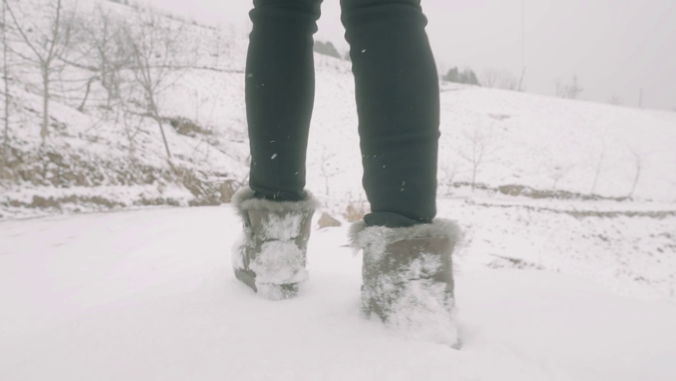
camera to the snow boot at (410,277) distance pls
About 0.630 m
